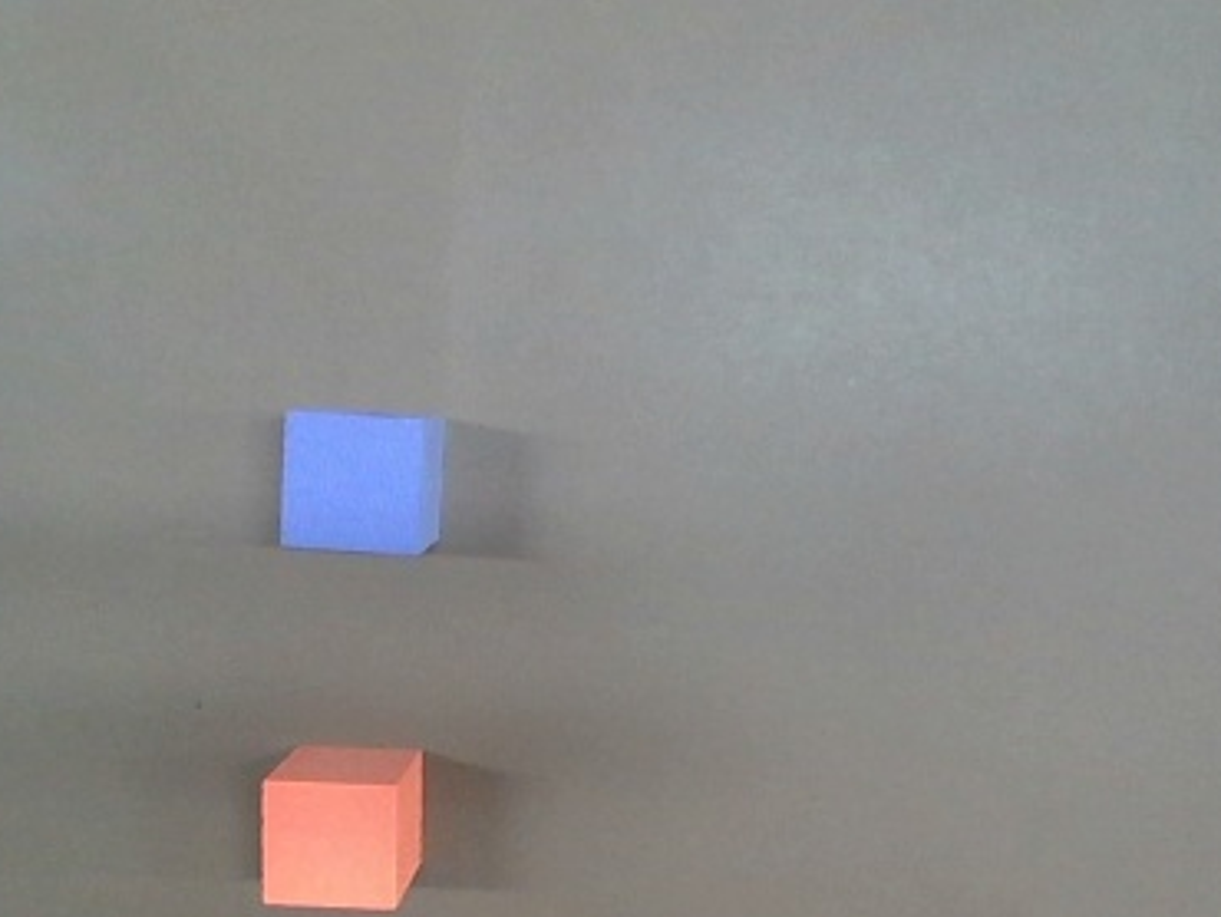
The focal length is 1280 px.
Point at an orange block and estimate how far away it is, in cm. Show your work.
Position in the image: (341, 806)
Endpoints: (341, 747), (341, 905)
Size in pixels = 905 - 747 = 158 px
Real size ≈ 7.5 cm
Depth = focal length × real size / size in pixels = 1280 × 7.5 / 158 = 60.8 cm
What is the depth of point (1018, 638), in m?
0.635
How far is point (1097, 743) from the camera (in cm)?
64.5
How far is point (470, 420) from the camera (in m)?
0.612
